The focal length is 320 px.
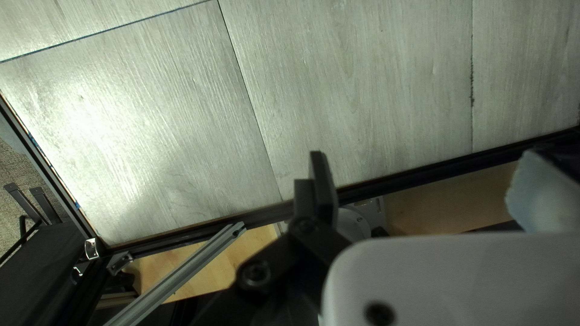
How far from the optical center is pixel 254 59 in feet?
1.386

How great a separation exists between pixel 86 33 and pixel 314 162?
39.4cm

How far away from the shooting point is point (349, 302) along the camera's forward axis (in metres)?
0.071

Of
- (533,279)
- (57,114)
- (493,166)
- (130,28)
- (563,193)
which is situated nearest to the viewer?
(533,279)

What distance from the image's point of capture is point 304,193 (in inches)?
5.11

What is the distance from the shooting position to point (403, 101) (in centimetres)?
46.1

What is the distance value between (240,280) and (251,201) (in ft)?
1.401

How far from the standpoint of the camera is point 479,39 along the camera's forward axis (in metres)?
0.429

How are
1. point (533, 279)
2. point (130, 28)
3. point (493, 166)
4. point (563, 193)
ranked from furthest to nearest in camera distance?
point (493, 166)
point (130, 28)
point (563, 193)
point (533, 279)

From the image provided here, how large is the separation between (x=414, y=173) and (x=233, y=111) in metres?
0.292

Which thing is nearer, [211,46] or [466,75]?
[211,46]

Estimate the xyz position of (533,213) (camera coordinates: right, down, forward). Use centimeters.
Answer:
(10.3, 2.2, 13.6)

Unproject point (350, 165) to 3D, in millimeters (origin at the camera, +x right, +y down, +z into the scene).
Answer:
(98, 6, 502)

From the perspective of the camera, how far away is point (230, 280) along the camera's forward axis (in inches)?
23.73

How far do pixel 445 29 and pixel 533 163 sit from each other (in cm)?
34.6

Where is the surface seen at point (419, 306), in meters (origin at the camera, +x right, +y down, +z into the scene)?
(0.028, 0.030, 0.068)

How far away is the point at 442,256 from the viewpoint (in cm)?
7.8

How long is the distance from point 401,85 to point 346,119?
88 mm

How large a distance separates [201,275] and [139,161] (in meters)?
0.246

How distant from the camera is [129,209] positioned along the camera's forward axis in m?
0.512

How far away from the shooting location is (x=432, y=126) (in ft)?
1.578

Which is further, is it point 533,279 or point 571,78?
point 571,78

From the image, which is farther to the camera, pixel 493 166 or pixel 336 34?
pixel 493 166
